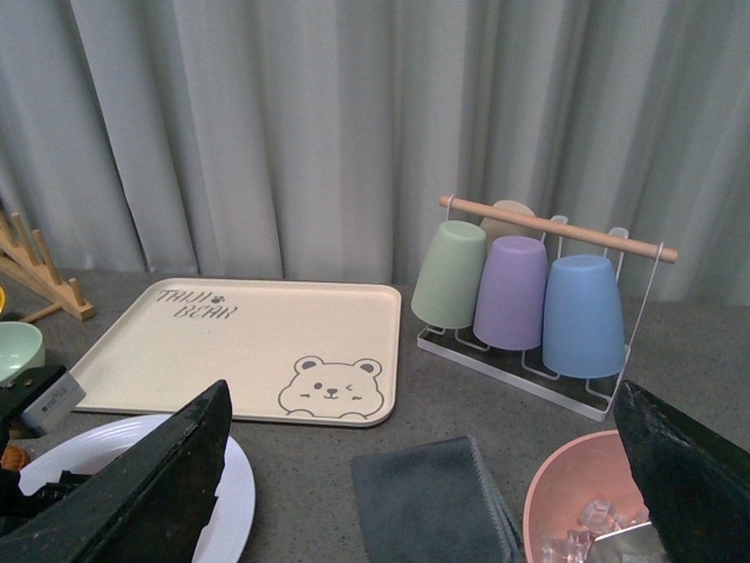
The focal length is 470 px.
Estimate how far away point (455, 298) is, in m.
0.52
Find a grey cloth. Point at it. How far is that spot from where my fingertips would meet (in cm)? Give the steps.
Where the fingertips would meet: at (412, 391), depth ≈ 10.0 cm
Grey cloth: at (428, 497), depth ≈ 40.0 cm
Forward = object depth - fingertip depth = 40.0 - 10.0 = 30.0 cm
Right of the fingertips ≈ 3.8 cm
Down from the fingertips ≈ 15.9 cm
Total distance = sqrt(forward^2 + right^2 + down^2) = sqrt(30.0^2 + 3.8^2 + 15.9^2) = 34.2 cm
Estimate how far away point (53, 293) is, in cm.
67.0
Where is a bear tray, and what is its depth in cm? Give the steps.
Position in the image: (253, 339)
Edge pixels: (95, 342), (397, 357)
Span in the image = sqrt((397 - 95)^2 + (357 - 342)^2) = 302 px
Actual span ≈ 38.5 cm
Distance = focal length * actual span / span in the image = 470 * 38.5 / 302 = 59.9 cm
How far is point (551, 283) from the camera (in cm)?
46.1
